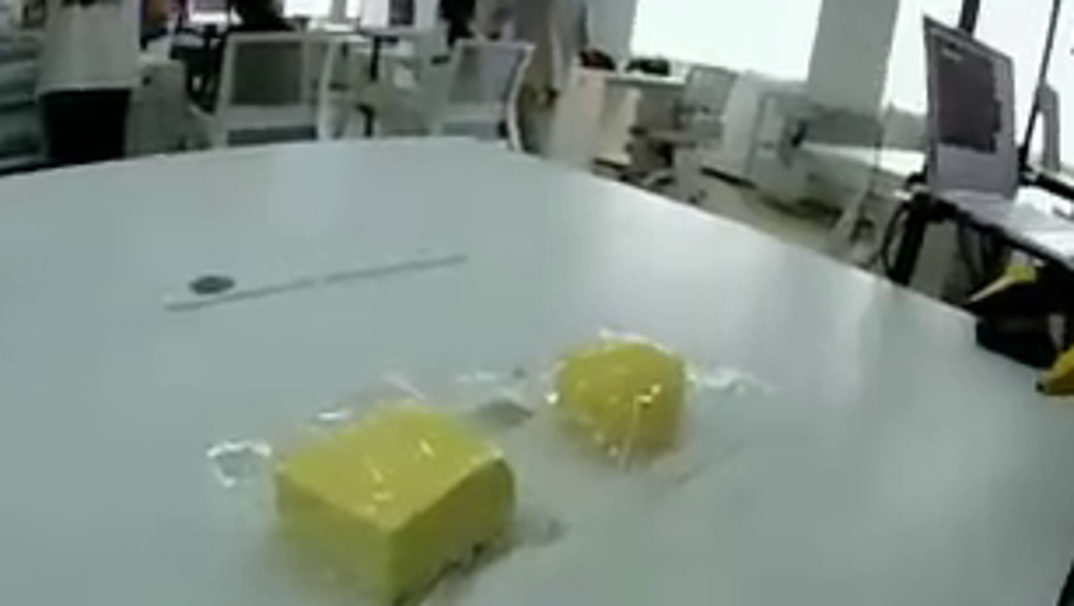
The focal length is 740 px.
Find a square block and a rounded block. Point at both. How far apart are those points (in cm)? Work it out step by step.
Square block: pixel (397, 502), depth: about 28.5 cm
Rounded block: pixel (620, 397), depth: about 41.4 cm
Gap across the image: about 9.9 cm
Depth gap = 41.4 - 28.5 = 12.9 cm
Total distance = sqrt(gap across the image^2 + depth gap^2) = sqrt(9.9^2 + 12.9^2) = 16.3 cm
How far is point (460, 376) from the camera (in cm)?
47.7
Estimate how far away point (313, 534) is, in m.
0.29
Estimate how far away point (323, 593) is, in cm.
28.2
